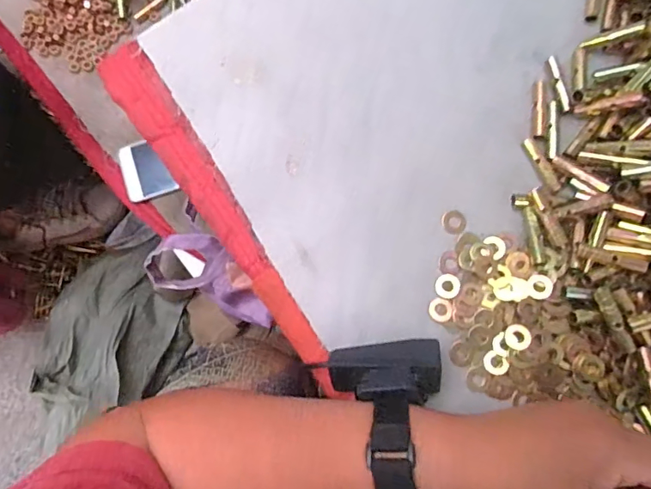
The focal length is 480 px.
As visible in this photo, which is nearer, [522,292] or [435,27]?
[522,292]

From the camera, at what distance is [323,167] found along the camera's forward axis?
34.7 centimetres

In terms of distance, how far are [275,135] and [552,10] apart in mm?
239

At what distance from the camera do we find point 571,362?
0.32m

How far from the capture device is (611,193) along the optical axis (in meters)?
0.32

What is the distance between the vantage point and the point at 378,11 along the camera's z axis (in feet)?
1.21

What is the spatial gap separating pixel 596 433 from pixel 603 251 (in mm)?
126

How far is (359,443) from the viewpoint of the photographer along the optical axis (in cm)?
26.7

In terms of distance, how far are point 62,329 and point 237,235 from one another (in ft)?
2.21

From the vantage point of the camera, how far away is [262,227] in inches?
13.39

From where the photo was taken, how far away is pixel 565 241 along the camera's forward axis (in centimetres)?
33.2

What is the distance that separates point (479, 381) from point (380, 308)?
83 mm

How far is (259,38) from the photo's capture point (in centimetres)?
36.2

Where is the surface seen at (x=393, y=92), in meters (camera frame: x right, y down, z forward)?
(0.051, -0.112, 0.359)

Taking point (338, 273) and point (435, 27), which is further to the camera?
point (435, 27)

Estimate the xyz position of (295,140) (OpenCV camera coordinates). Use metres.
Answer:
(-0.021, -0.074, 0.347)

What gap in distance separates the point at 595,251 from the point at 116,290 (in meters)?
0.79

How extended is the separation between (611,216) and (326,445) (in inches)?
9.38

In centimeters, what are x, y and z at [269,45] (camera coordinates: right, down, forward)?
(-4.1, -14.6, 36.1)

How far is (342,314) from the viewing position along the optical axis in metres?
0.33
